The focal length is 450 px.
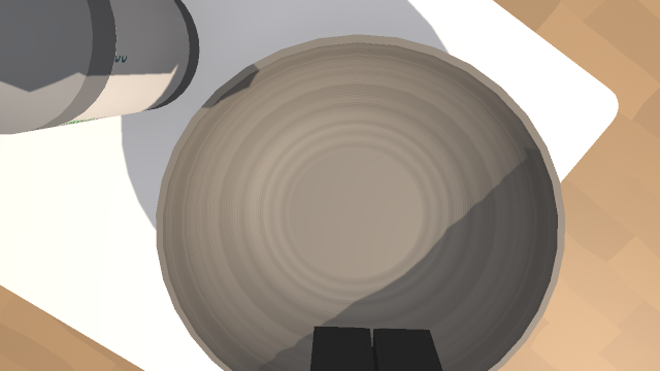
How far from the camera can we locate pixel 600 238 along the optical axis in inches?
9.47

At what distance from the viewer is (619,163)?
0.231 meters

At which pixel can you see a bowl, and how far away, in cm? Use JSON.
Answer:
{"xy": [360, 207], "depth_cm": 23.7}

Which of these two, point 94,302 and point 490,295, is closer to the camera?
point 490,295

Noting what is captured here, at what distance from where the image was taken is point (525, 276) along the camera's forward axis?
0.686ft

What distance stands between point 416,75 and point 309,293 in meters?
0.128

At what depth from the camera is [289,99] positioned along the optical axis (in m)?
0.210

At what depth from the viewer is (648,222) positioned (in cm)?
23.7

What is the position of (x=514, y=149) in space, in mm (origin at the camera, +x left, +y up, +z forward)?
(-80, 16, 198)

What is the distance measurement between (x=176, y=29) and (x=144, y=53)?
35 mm

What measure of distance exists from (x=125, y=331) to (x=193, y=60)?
0.532 feet

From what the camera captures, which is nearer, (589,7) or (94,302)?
(589,7)

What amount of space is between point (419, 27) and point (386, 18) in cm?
1.7

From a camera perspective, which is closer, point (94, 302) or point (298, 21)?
point (298, 21)

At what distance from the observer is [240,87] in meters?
0.186

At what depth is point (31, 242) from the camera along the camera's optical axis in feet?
0.832

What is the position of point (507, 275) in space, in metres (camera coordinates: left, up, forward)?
(-0.085, -0.043, 0.217)

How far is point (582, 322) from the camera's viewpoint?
0.252 metres

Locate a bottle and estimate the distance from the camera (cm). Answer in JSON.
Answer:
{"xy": [91, 60], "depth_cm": 13.3}
